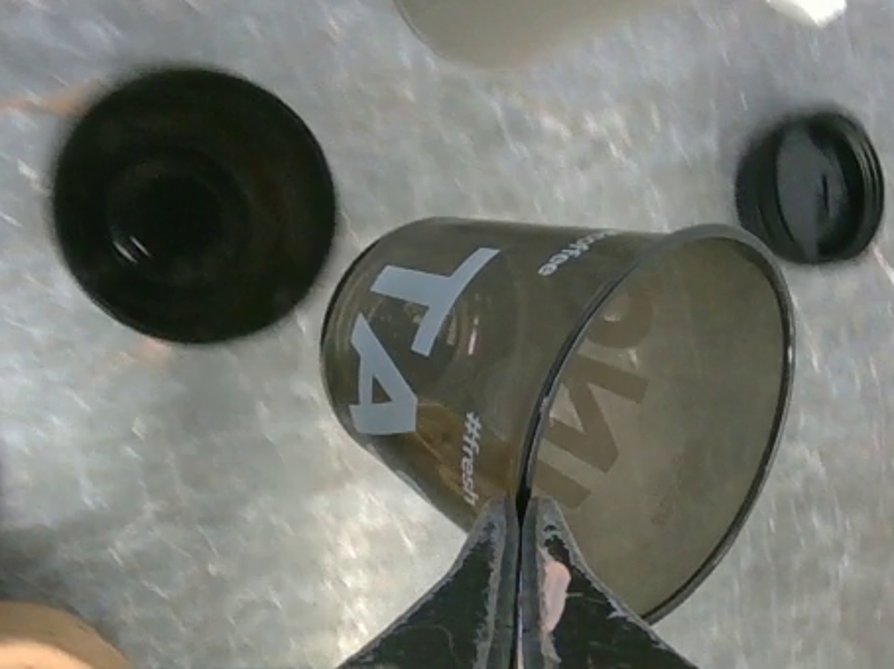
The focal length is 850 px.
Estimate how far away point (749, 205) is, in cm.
48.9
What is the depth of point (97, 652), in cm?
30.5
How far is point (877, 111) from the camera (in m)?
0.549
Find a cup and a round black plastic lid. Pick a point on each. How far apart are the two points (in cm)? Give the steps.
Cup: pixel (556, 361), depth: about 14.1 cm
Round black plastic lid: pixel (195, 205), depth: about 29.5 cm
Difference in the image plane: about 13.6 cm
Depth difference = 29.5 - 14.1 = 15.4 cm
Total distance = sqrt(difference in the image plane^2 + depth difference^2) = sqrt(13.6^2 + 15.4^2) = 20.5 cm
